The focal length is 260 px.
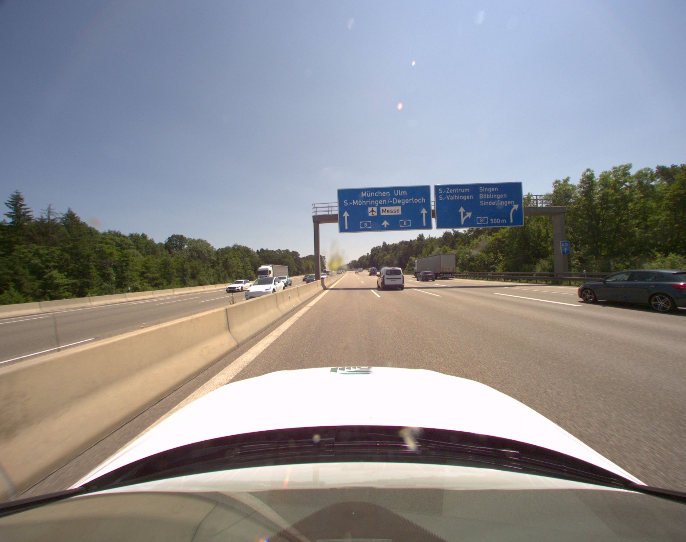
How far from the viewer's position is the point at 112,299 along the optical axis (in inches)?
988

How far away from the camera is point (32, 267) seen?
41.9 meters

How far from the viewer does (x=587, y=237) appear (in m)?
29.1

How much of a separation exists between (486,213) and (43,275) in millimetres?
66539

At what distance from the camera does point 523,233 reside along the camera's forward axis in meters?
39.1

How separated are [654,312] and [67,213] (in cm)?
7488

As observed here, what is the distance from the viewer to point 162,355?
339 centimetres

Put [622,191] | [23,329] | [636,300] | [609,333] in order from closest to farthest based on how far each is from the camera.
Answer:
[609,333] < [636,300] < [23,329] < [622,191]

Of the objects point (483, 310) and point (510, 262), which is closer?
point (483, 310)

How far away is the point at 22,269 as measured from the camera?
39240 mm

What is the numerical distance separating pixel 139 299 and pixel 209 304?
15770mm

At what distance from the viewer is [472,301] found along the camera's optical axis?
39.2 feet

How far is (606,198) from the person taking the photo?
26594 millimetres

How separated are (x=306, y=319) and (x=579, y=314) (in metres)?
8.75

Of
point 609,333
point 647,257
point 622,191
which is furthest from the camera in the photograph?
point 622,191

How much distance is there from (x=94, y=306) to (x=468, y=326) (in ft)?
96.3

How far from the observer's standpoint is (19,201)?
157 ft

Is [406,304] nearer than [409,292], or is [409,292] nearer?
[406,304]

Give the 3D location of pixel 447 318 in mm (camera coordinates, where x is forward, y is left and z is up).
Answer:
(7931, -3096, -1494)

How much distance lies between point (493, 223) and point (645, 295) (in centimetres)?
1675

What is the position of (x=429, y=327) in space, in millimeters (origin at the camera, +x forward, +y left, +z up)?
(6726, -2143, -1505)

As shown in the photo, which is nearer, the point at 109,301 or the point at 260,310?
the point at 260,310

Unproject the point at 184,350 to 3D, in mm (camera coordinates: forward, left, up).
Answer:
(3785, 2416, -1177)
